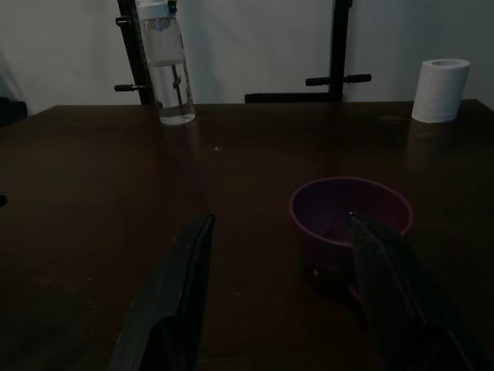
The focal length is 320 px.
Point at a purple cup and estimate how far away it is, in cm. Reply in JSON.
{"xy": [321, 205], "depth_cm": 27.5}
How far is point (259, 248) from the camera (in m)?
0.298
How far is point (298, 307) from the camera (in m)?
0.238
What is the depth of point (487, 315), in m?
0.220
